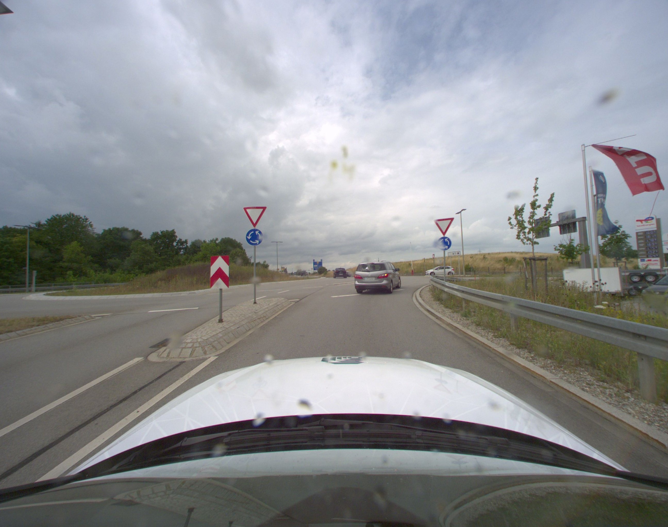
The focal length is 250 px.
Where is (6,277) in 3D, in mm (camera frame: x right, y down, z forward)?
(-51939, 2319, 39028)

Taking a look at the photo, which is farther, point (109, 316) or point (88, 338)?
point (109, 316)

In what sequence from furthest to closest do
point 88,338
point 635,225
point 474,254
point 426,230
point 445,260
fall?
point 474,254 > point 445,260 > point 635,225 > point 426,230 > point 88,338

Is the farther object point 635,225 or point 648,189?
point 635,225

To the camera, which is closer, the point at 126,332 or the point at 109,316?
the point at 126,332

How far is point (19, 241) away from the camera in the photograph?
4292 centimetres

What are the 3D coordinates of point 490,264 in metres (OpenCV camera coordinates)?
(31.79, 0.42, 52.31)

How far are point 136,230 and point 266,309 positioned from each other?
240 ft

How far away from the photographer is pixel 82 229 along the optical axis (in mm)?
53515

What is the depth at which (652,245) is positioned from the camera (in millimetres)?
24129

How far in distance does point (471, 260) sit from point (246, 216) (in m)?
56.9

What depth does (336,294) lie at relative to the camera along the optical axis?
39.7 ft

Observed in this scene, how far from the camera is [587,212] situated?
11805 mm

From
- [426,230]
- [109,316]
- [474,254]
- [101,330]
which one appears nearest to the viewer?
[101,330]

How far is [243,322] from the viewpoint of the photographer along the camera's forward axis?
19.4 feet

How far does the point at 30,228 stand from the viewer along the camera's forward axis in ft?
173

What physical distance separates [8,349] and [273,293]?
9.26 m

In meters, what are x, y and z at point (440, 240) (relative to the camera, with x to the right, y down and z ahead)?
(4.25, -0.90, 10.41)

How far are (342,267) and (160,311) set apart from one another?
26.4 metres

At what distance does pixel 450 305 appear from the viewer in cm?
772

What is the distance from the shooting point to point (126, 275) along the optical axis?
44871mm

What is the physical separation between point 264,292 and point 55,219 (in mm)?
66212

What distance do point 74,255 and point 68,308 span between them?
53538mm
